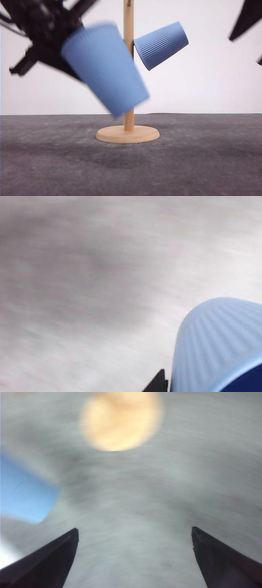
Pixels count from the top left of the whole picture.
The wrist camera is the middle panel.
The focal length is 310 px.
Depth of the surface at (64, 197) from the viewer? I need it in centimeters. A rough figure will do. 21cm
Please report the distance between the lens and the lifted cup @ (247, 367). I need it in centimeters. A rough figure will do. 8cm
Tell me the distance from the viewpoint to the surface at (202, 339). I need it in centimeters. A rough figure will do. 13cm
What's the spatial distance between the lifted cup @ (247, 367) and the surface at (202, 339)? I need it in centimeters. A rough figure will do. 5cm
